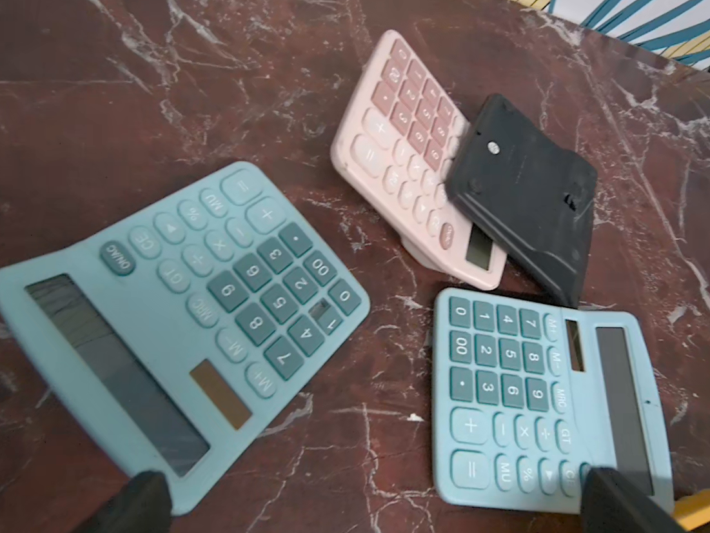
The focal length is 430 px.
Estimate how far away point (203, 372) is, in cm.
20.3
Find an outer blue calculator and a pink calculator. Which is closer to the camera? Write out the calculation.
Outer blue calculator: at (176, 322), depth ≈ 20.7 cm
Pink calculator: at (404, 128), depth ≈ 27.7 cm
Compare the depths: 20.7 < 27.7
Answer: outer blue calculator
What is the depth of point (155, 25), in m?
0.297
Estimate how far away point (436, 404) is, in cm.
25.7
